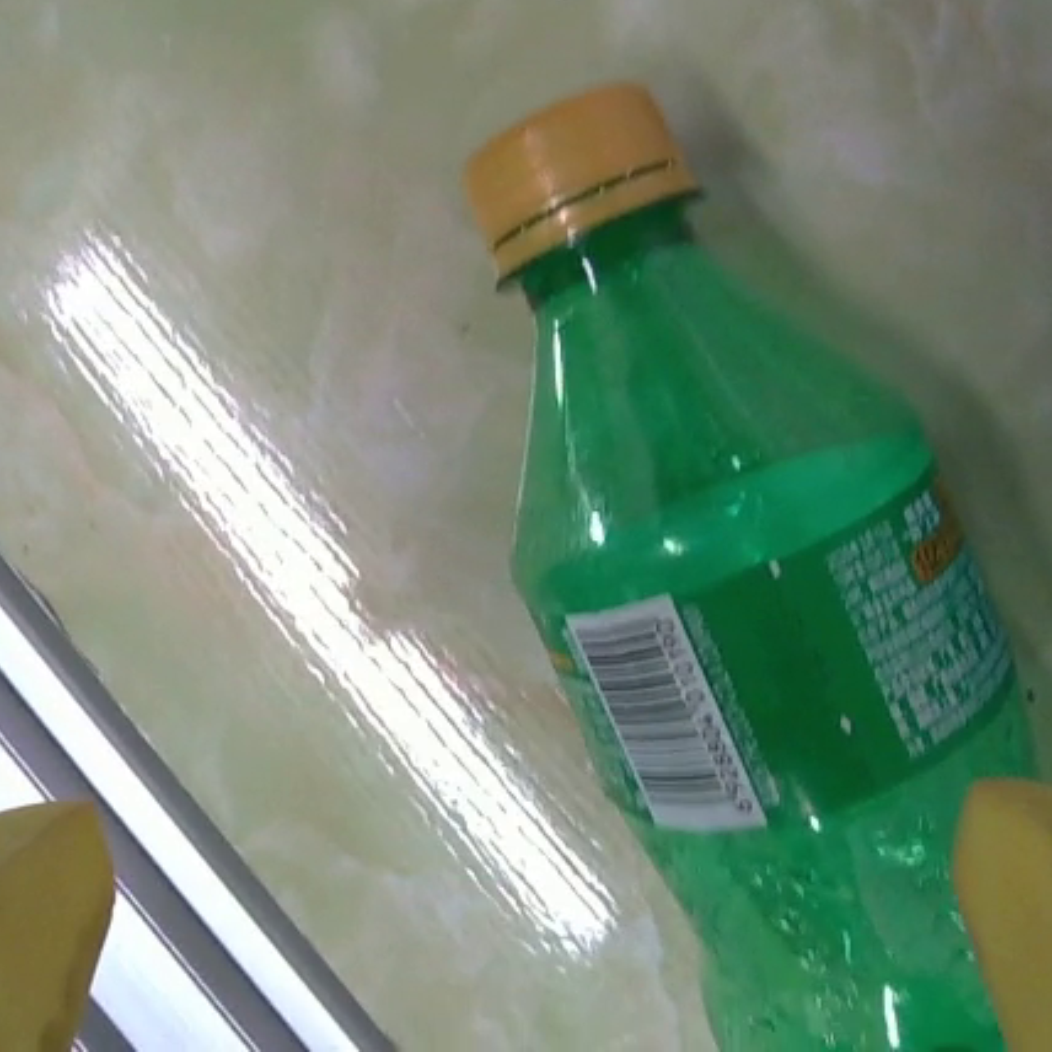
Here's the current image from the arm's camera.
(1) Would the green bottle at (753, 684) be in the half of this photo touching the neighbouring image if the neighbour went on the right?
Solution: yes
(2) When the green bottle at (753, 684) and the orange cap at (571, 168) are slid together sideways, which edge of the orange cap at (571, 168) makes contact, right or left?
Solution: right
